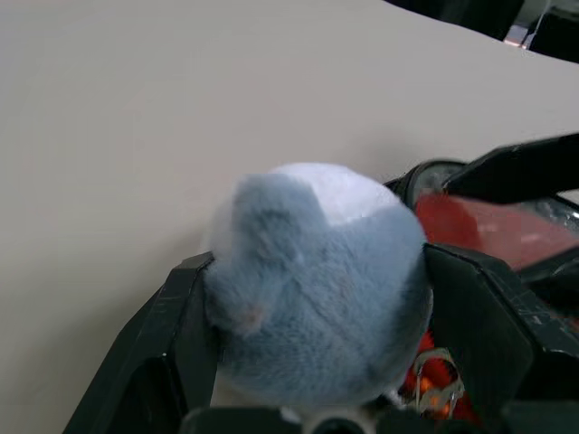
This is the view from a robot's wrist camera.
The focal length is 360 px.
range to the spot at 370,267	0.086m
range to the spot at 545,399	0.062m
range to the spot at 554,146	0.155m
